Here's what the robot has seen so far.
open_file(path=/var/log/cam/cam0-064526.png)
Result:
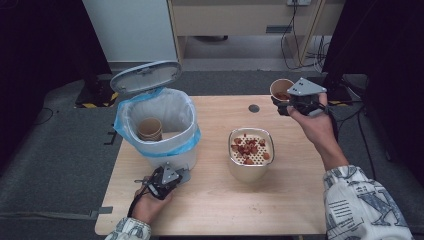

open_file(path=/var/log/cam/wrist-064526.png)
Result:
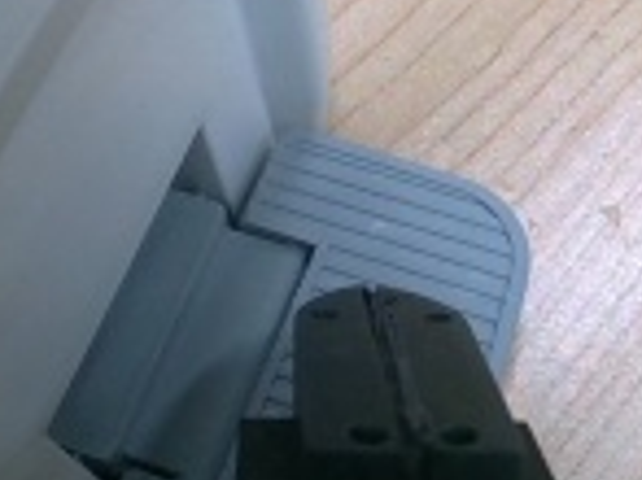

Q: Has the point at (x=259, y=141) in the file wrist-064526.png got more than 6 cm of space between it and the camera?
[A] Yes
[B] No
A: [A]
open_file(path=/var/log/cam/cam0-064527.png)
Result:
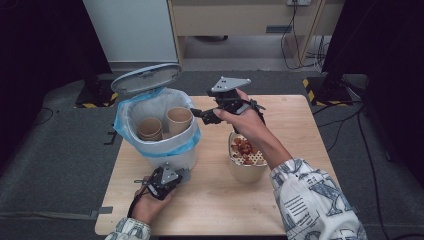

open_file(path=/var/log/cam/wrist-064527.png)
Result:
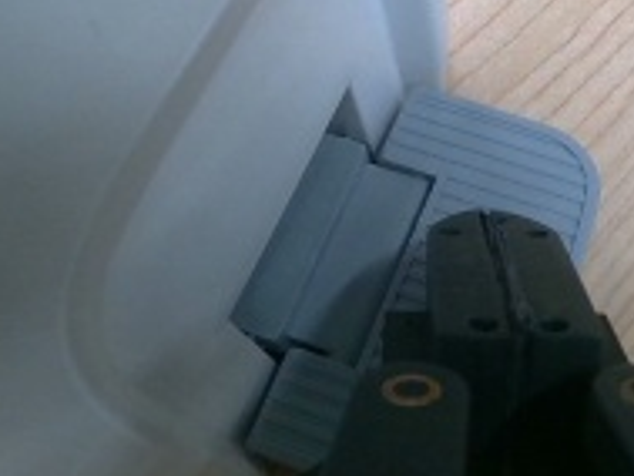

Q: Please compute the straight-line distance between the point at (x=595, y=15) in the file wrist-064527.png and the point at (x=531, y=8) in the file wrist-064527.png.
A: 1.3 cm
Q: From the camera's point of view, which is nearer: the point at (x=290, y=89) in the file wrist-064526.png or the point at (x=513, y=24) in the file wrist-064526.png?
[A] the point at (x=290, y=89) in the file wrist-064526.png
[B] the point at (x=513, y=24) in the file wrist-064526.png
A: [A]
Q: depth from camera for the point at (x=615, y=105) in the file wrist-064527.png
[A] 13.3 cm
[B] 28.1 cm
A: [A]
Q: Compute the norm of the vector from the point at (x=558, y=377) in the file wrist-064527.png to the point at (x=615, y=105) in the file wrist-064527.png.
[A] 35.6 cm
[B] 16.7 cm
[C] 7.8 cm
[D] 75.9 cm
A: [C]
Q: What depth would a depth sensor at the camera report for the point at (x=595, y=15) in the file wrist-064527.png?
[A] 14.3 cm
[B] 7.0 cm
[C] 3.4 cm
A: [A]
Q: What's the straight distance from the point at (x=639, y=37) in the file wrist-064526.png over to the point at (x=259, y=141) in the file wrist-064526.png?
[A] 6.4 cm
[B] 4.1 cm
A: [A]
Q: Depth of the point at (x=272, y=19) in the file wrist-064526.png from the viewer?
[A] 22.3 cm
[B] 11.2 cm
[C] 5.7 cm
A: [B]
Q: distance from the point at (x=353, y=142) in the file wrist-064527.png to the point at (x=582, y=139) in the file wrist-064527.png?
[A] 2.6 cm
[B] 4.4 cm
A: [B]
